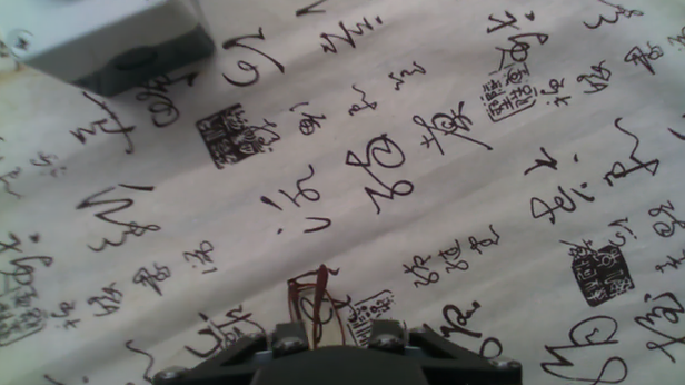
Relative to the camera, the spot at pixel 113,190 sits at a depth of 29.0 cm.
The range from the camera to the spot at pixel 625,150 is 29.8 cm.
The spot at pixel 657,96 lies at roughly 29.7 cm from the camera.
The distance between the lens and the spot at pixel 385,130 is 29.4 cm.
